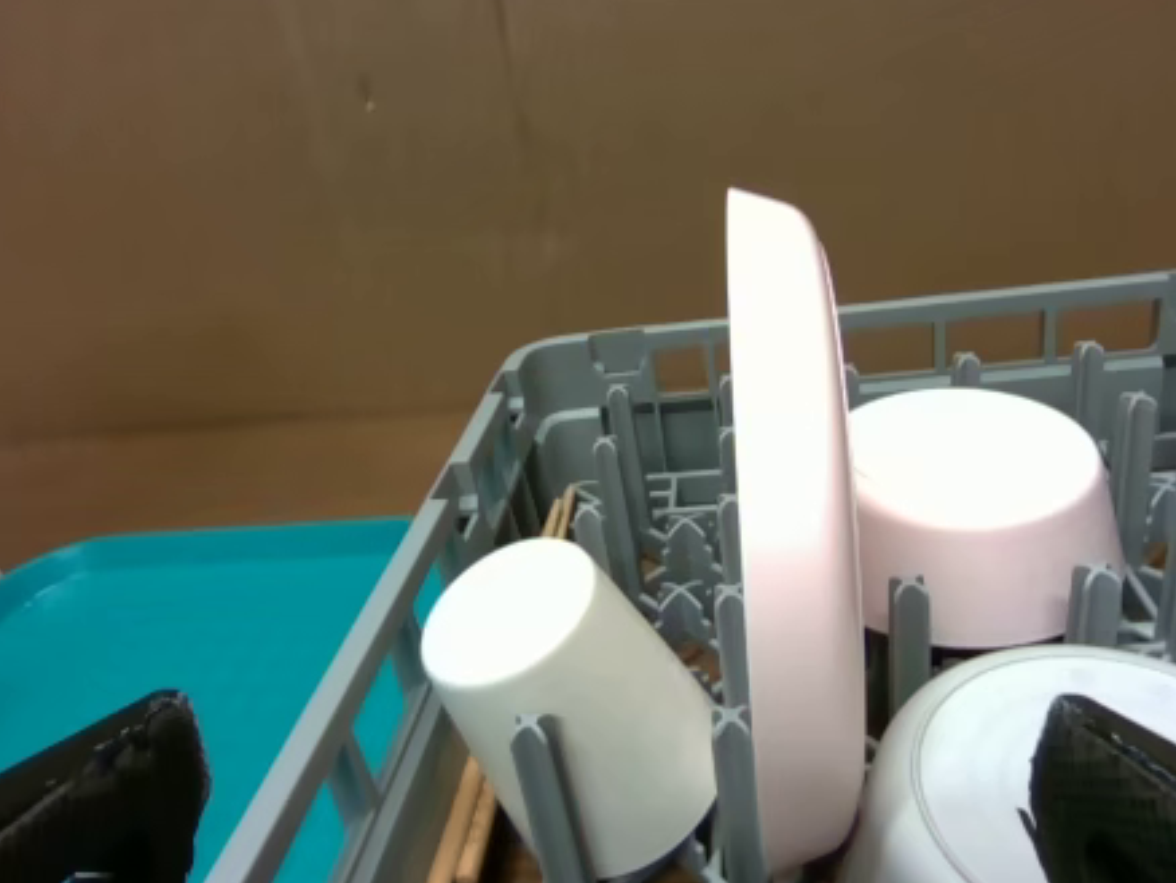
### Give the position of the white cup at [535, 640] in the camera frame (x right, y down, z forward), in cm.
(-2.2, 6.0, 23.6)

